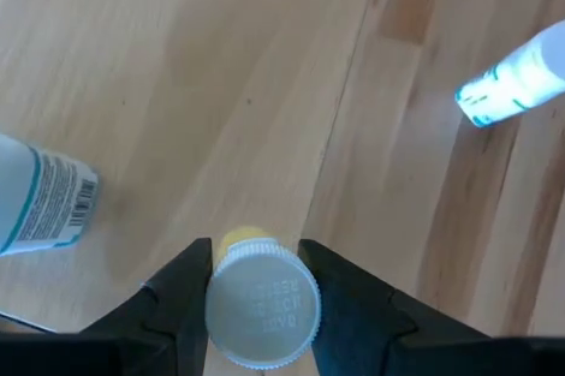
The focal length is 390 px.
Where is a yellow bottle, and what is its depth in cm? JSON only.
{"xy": [259, 302], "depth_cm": 8.0}
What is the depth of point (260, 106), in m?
0.167
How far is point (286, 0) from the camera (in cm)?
16.9
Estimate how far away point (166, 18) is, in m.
0.172
